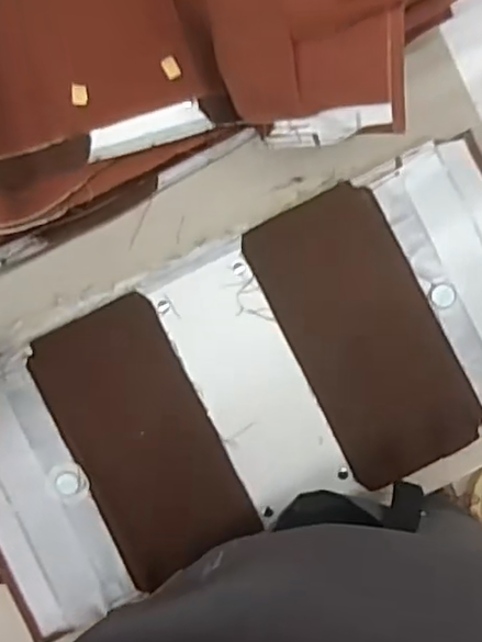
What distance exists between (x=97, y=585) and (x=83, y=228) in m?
0.31

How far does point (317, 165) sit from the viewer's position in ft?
1.91

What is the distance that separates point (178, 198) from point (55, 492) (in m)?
0.28

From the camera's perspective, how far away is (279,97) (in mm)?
486

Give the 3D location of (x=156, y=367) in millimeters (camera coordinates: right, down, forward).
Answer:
(-74, 41, 585)

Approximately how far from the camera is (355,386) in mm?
575

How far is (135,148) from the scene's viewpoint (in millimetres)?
537

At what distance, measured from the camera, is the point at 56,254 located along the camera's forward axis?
1.928 ft

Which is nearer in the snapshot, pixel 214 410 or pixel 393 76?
pixel 393 76

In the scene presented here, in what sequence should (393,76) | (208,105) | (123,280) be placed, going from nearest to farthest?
(393,76)
(208,105)
(123,280)

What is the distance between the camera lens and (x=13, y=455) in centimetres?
57.6

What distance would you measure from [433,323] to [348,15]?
25.5cm

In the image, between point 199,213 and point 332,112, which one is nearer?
point 332,112

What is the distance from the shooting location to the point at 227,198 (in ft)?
1.92

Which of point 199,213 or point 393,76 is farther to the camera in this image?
point 199,213

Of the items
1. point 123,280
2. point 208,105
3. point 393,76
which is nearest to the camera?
point 393,76

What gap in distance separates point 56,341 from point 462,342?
356 mm

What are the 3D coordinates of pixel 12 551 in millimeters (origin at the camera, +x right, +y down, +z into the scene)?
(-199, 201, 578)

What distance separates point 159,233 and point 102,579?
30.8 cm

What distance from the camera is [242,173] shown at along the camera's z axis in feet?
1.91

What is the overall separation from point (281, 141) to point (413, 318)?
7.46 inches

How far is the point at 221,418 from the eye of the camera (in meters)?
0.58

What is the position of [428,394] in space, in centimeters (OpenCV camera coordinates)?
(16.3, 6.4, 56.8)
